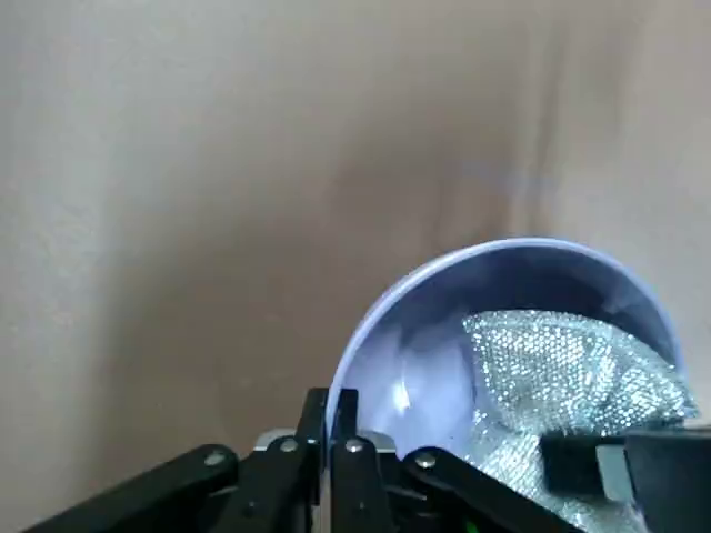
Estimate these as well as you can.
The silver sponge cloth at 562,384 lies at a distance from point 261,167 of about 14.8 centimeters.
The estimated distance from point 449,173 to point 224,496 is 15.4 centimeters.
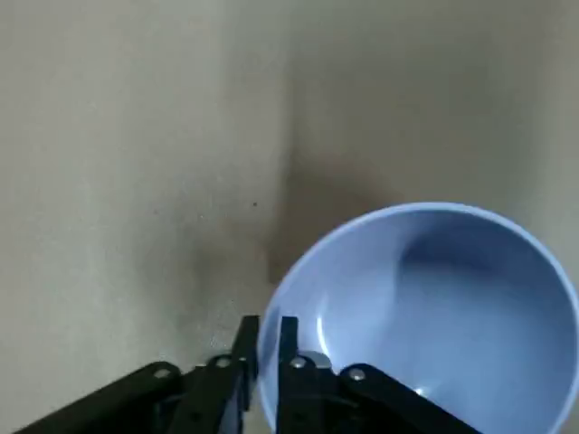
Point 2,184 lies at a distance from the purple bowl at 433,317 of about 23.3 centimeters.
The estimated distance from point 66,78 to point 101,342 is 14.2 centimeters.
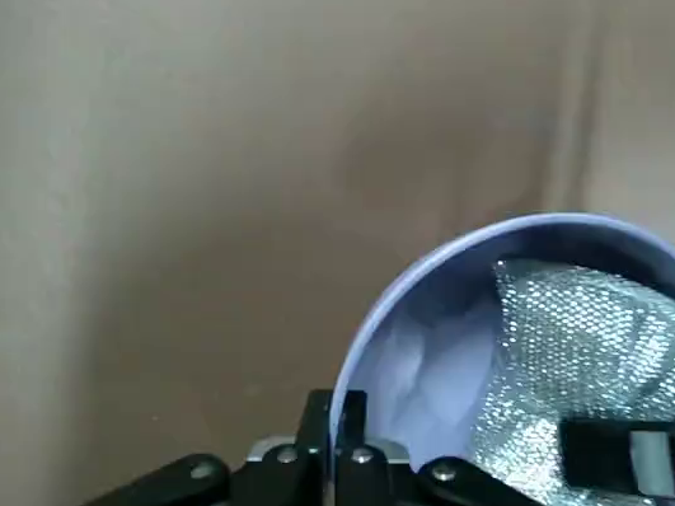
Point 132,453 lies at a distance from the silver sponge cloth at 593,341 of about 17.1 centimeters.
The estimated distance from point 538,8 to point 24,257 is 20.9 centimeters.
